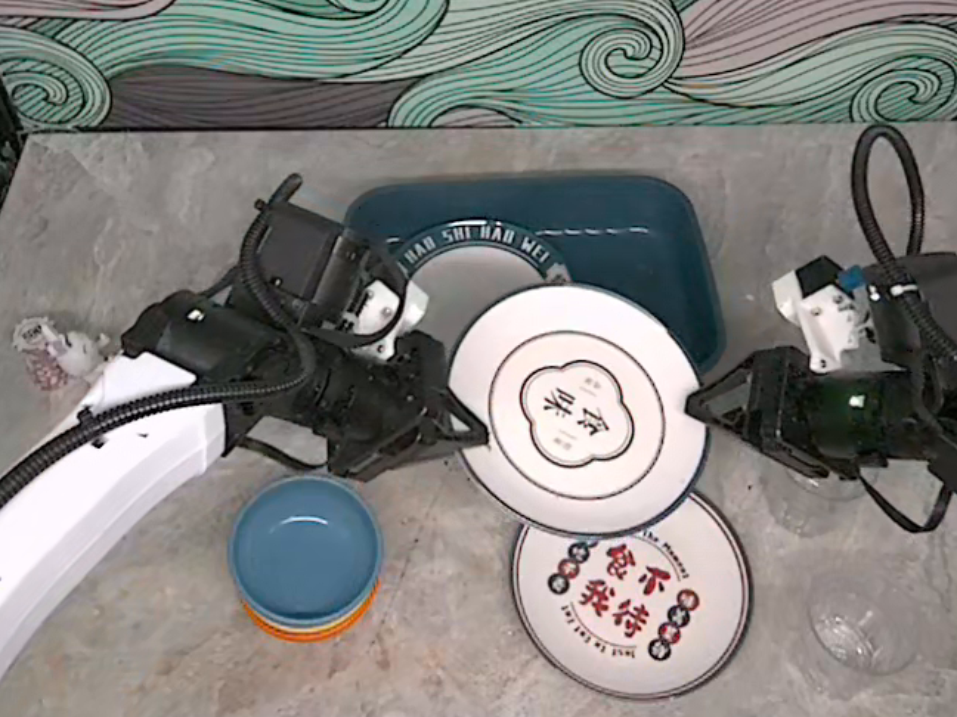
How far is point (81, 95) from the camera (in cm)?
125.1
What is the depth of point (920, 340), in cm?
64.2
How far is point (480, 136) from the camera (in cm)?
125.7
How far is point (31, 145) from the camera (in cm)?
124.4
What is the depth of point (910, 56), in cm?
122.8
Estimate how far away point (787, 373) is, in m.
0.71
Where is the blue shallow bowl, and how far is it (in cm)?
(304, 553), 83.2 cm
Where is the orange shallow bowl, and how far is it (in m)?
(302, 635), 0.815 m
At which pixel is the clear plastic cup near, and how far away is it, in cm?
(855, 629), 87.3 cm
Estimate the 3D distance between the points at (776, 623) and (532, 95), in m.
0.63
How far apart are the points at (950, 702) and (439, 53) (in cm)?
78.9
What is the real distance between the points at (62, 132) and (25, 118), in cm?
4.4
